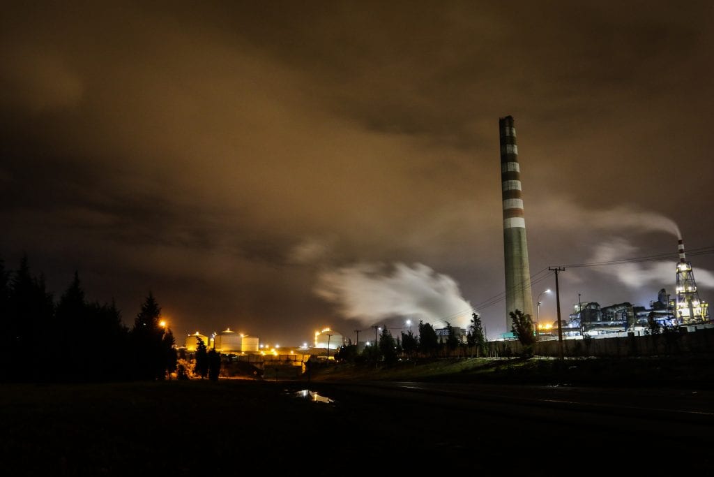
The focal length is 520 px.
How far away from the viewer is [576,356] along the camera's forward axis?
55812 millimetres

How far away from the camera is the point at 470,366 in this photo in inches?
2579

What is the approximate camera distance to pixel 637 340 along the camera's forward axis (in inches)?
2029

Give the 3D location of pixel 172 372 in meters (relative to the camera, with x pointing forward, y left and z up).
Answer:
(77.19, 27.41, -19.89)

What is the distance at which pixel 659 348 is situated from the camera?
5012 cm

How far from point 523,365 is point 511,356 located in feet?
45.1

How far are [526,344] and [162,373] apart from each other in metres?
44.1

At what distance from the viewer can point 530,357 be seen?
61.8 meters

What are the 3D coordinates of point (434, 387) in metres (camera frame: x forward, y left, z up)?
(40.06, -5.94, -11.51)

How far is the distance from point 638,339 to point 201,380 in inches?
1867

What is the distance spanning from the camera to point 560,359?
51688mm

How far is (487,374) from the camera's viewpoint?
53125 millimetres

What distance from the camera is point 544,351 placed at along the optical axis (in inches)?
2479

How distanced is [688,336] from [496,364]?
20264 millimetres

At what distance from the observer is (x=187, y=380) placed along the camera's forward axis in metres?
57.8

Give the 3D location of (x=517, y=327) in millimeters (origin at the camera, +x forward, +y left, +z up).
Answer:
(67438, -20866, -11497)

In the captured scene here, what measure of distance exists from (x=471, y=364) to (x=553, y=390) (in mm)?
37034
